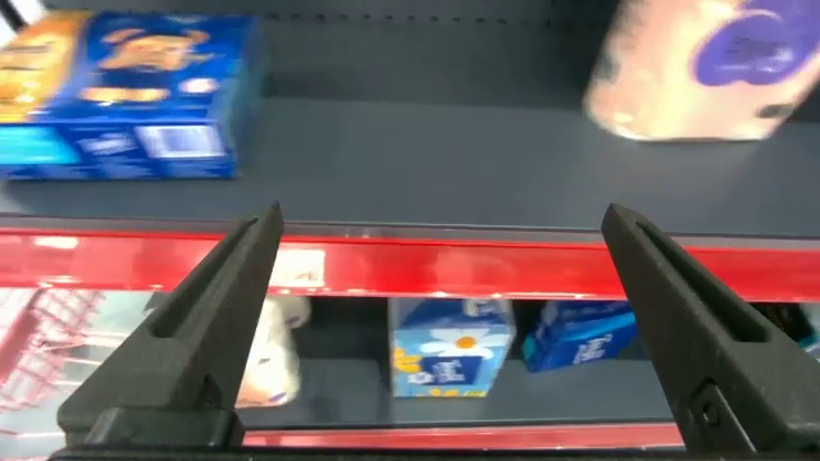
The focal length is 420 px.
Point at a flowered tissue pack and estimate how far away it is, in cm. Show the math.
Position in the image: (451, 333)
Opposite edges: (391, 347), (508, 347)
Apparent size = 508 − 391 = 117 px
True size ≈ 13.8 cm
Distance = focal length × true size ÷ apparent size = 420 × 13.8 ÷ 117 = 49.5 cm
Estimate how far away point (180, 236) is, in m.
0.262
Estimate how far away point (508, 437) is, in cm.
59.4
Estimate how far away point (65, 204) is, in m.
0.271
